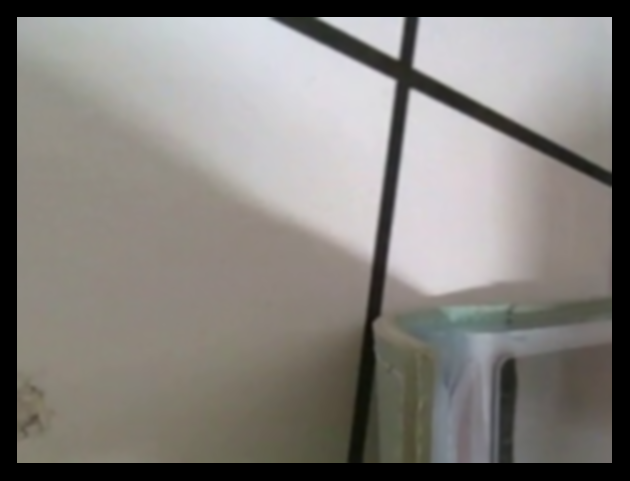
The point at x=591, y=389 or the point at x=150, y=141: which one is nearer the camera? the point at x=150, y=141
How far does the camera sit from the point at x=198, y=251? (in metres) 0.127 meters
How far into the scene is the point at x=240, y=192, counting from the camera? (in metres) 0.133 meters
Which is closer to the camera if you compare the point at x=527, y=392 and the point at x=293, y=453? the point at x=293, y=453
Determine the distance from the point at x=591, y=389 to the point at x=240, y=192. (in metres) 0.100 meters
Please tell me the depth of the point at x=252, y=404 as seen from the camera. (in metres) 0.133 meters
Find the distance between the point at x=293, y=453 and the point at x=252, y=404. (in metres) 0.013 meters
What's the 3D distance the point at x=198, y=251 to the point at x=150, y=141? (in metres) 0.018 meters
